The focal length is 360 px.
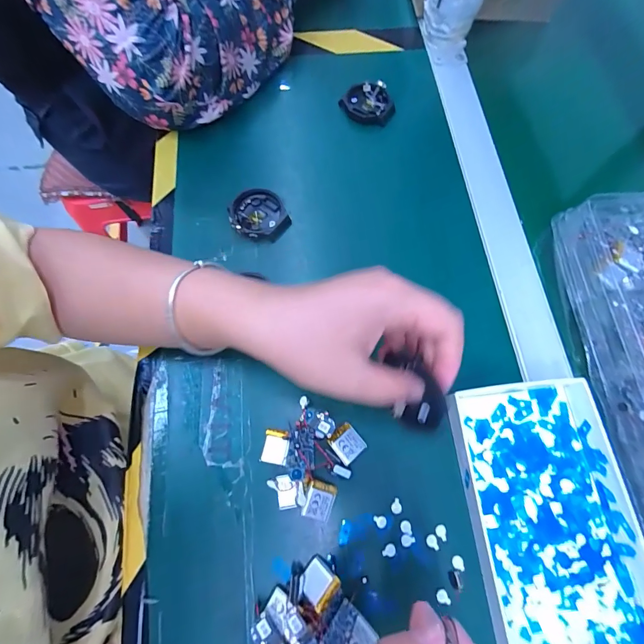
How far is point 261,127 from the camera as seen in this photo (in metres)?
0.379

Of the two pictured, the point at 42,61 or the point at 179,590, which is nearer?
the point at 179,590

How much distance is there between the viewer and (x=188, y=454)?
0.276 metres

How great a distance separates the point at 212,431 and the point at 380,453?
12.7 centimetres

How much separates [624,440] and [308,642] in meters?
0.263

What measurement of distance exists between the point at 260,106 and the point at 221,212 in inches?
5.68

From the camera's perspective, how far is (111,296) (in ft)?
0.844

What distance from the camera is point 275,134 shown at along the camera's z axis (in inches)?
14.77

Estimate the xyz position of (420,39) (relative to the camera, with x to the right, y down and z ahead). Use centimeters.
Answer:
(12.2, -34.9, 43.2)

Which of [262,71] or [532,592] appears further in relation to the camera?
[262,71]

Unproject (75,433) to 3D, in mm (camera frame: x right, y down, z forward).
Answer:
(-203, 91, 313)

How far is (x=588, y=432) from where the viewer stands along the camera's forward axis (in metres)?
0.264

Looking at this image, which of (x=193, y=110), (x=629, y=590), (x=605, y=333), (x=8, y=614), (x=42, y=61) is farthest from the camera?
(x=42, y=61)

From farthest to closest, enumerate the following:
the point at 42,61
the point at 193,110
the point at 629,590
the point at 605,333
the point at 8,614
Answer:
the point at 42,61
the point at 193,110
the point at 605,333
the point at 629,590
the point at 8,614

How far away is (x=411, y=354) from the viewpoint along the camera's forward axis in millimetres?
235

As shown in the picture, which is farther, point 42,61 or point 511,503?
point 42,61

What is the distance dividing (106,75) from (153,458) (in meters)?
0.319

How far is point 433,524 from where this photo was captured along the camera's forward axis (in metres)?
0.259

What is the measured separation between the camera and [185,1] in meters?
0.309

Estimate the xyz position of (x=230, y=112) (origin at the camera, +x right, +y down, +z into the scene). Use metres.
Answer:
(-0.096, -0.220, 0.376)

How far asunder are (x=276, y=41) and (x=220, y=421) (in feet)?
1.303

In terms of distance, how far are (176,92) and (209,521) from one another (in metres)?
0.355

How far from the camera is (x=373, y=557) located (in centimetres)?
25.4
